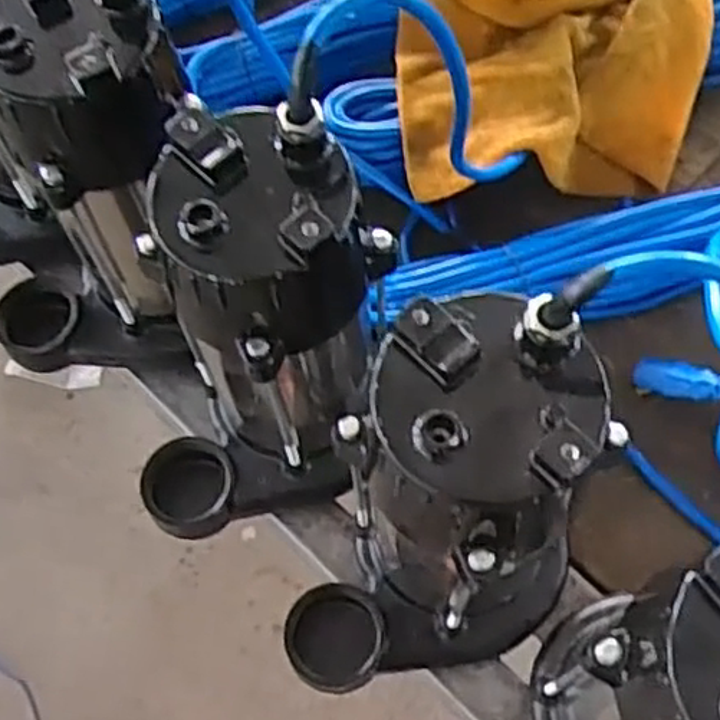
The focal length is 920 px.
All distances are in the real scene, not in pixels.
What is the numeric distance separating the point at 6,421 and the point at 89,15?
116.4 cm

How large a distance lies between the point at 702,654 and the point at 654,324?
347 millimetres

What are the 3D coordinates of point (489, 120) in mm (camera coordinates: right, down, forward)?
(85, -158, 614)

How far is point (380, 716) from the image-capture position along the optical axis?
51.23 inches

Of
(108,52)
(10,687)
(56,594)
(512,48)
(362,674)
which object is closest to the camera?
(108,52)

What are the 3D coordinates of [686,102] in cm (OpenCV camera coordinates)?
(21.5, -16.9, 61.6)

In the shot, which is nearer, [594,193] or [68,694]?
[594,193]

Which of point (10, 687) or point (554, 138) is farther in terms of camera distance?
point (10, 687)

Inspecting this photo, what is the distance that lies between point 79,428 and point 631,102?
1092mm

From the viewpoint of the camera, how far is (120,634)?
55.77 inches

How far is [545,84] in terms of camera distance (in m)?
0.595

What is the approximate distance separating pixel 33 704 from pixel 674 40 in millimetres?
1149

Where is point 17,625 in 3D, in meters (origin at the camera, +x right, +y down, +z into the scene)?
(-0.526, 0.409, 1.382)

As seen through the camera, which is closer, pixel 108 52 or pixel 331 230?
pixel 331 230

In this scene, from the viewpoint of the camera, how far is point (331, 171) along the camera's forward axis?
0.396 meters

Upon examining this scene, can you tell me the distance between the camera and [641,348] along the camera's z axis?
0.602 meters

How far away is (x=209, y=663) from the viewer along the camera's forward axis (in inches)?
54.20

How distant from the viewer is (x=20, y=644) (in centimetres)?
137.4

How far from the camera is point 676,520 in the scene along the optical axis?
1.769 feet

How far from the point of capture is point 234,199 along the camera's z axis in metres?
0.379

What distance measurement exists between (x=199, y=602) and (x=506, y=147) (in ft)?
3.273

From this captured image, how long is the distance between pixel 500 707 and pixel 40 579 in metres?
1.092

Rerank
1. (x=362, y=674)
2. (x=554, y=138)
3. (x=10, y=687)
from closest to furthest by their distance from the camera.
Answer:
(x=362, y=674), (x=554, y=138), (x=10, y=687)
